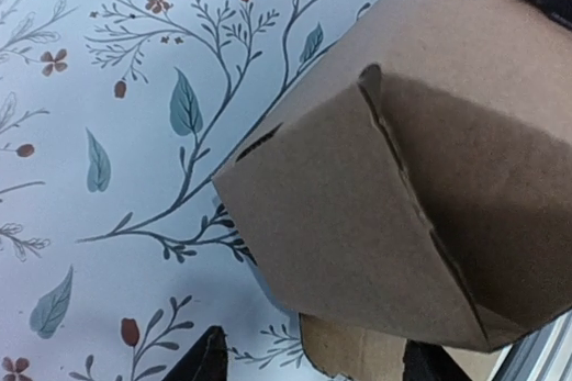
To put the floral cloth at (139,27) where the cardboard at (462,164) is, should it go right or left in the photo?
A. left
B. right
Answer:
B.
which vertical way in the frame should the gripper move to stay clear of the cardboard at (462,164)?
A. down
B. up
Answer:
A.
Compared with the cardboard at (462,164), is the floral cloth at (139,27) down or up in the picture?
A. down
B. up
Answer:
B.
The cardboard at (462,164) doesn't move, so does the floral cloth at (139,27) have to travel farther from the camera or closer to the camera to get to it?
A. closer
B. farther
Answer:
A.
